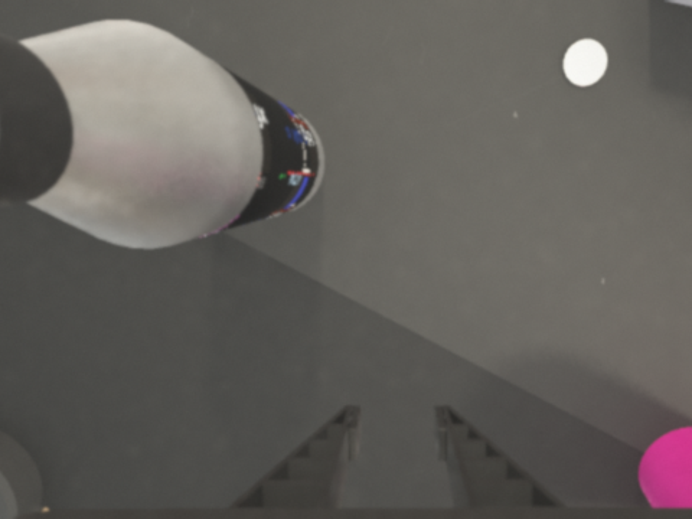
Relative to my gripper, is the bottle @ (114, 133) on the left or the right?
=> left
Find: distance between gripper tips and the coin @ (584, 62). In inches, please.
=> 7.8
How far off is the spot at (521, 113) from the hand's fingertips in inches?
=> 6.6
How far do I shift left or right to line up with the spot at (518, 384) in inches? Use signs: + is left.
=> -3.0
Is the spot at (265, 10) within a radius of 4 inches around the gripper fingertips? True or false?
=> False
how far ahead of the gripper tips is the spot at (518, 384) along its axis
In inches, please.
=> 4.1
